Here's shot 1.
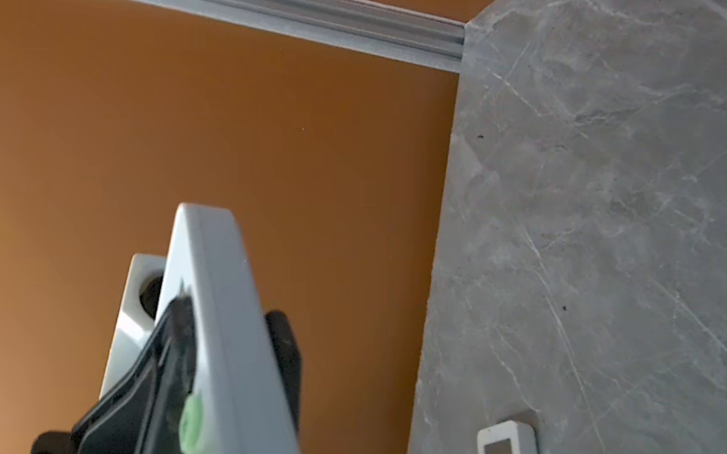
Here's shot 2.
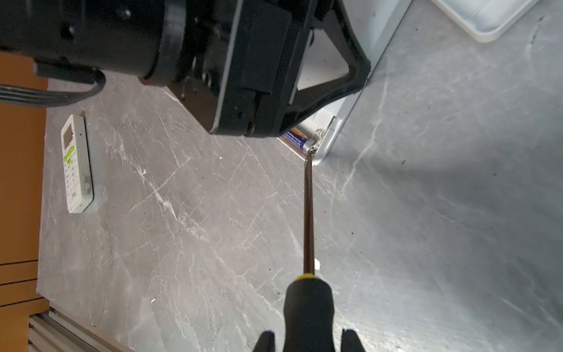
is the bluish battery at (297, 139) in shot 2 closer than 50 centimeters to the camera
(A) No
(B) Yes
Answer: (B) Yes
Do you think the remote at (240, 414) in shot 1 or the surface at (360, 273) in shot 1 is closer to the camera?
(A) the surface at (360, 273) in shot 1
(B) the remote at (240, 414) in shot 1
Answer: (B) the remote at (240, 414) in shot 1
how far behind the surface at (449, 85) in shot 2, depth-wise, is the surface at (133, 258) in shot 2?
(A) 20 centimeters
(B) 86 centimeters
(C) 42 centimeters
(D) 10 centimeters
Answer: (A) 20 centimeters
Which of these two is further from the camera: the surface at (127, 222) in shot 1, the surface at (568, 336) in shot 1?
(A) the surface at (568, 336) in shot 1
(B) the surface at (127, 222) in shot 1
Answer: (B) the surface at (127, 222) in shot 1
